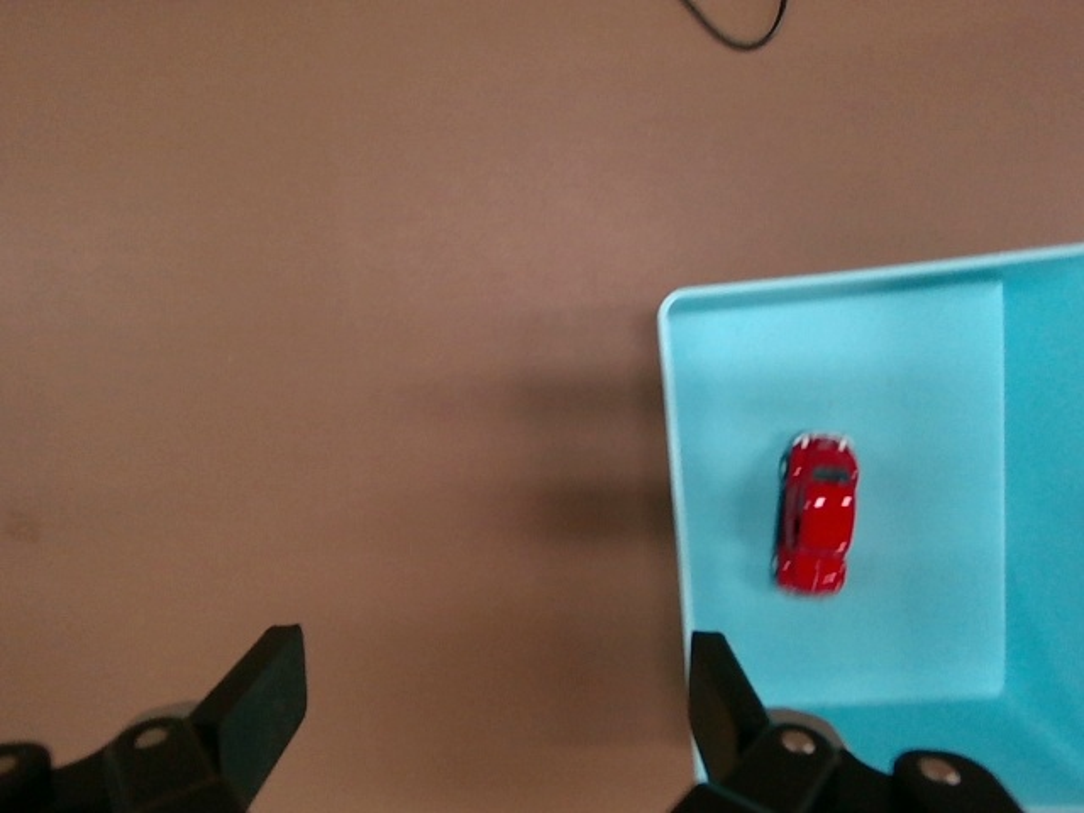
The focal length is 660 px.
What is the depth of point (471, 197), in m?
0.45
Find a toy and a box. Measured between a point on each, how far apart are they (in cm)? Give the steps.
Toy: at (818, 470), depth ~ 42.3 cm
Box: at (945, 365), depth ~ 43.4 cm
Gap across the image ~ 11.3 cm
Depth gap = 43.4 - 42.3 = 1.1 cm
Total distance = sqrt(gap across the image**2 + depth gap**2) = sqrt(11.3**2 + 1.1**2) = 11.4 cm
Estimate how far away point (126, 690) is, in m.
0.53
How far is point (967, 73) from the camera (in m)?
0.41
